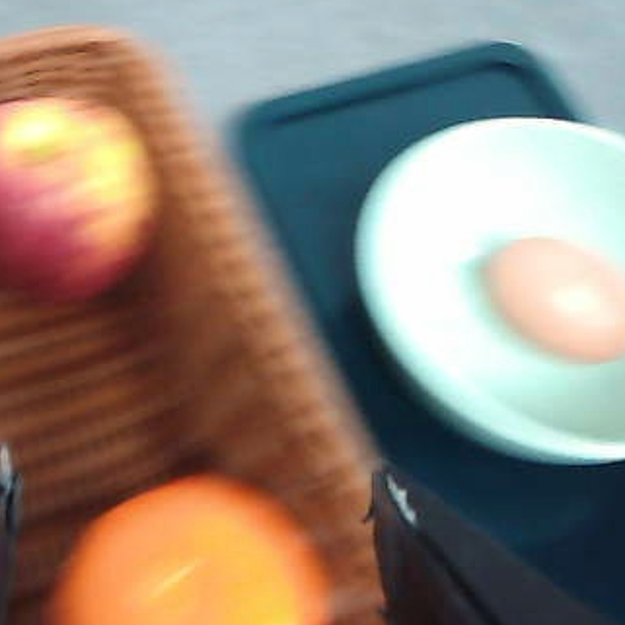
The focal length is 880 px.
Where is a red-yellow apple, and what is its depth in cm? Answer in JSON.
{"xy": [47, 178], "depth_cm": 30.1}
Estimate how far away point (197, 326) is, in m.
0.325
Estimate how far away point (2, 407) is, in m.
0.333
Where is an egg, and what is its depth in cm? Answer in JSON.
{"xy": [565, 296], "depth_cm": 36.9}
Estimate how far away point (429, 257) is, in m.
0.365
